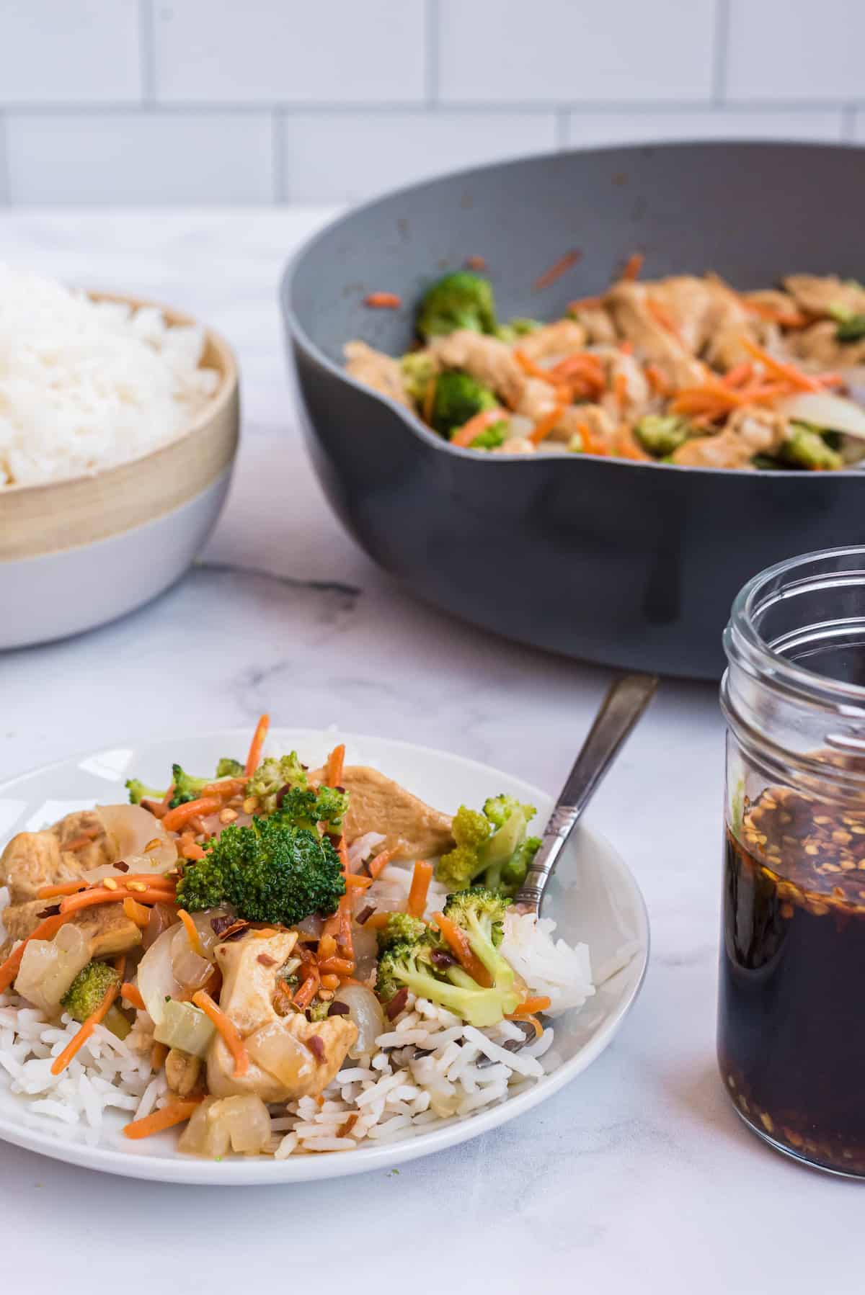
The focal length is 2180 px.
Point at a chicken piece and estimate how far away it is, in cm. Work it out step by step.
Position in the image: (271, 1027)
Edges: (238, 939), (298, 1096)
Apparent size = sqrt((298 - 238)^2 + (1096 - 939)^2) = 168 px
Actual size: about 4.3 cm
Distance from the camera = focal length * actual size / apparent size = 2180 * 4.3 / 168 = 55.8 cm
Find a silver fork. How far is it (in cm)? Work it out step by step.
Position in the image: (577, 795)
Edges: (476, 1064), (628, 675)
Apparent size = sqrt((628 - 476)^2 + (1064 - 675)^2) = 418 px
Actual size: about 13.5 cm
Distance from the camera = focal length * actual size / apparent size = 2180 * 13.5 / 418 = 70.4 cm
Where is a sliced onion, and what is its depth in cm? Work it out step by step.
Position in the image: (158, 977)
Edges: (154, 1025), (163, 931)
Apparent size = sqrt((163 - 154)^2 + (1025 - 931)^2) = 94 px
Actual size: about 2.5 cm
Distance from the camera = focal length * actual size / apparent size = 2180 * 2.5 / 94 = 58.0 cm
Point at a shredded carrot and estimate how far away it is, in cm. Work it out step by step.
Position in the image: (113, 897)
Edges: (61, 903), (174, 892)
Apparent size = sqrt((174 - 61)^2 + (903 - 892)^2) = 114 px
Actual size: about 3.1 cm
Distance from the camera = focal length * actual size / apparent size = 2180 * 3.1 / 114 = 59.3 cm
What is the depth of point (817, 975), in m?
0.554
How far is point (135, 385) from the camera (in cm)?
85.8
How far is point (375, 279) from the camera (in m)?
1.019
